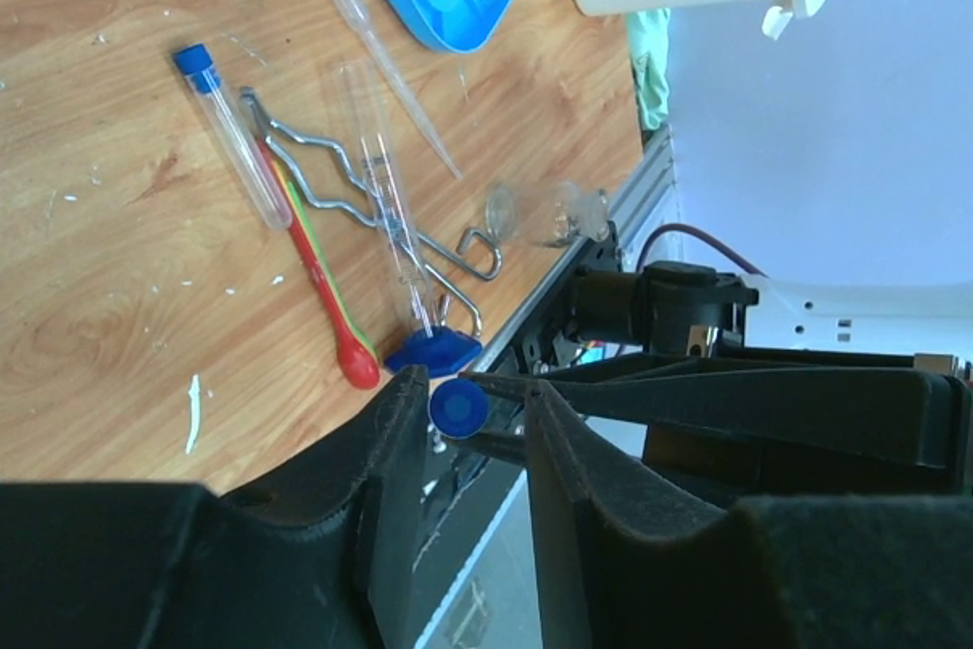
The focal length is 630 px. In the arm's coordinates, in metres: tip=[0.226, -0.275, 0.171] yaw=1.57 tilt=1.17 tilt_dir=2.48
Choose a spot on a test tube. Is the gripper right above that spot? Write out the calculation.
Test tube: at (197, 65)
Where the gripper would land: (129, 329)
Gap right in the picture ≈ 0.020 m
Gap up in the picture ≈ 0.104 m
Picture right, in the arm's axes = (cos(yaw), sin(yaw)) = (cos(1.57), sin(1.57)) = (0.001, 1.000)
Picture up, in the arm's axes = (-sin(yaw), cos(yaw)) = (-1.000, 0.001)
Move = gap right × picture right + gap up × picture up = 0.020 × (0.001, 1.000) + 0.104 × (-1.000, 0.001) = (-0.104, 0.020) m
New position = tip + move = (0.226, -0.275) + (-0.104, 0.020) = (0.122, -0.255) m
Distance to move = √((-0.104)² + 0.020²) = 0.106 m
Lined up (within 0.02 m)? 0.106 ≥ 0.02, so no
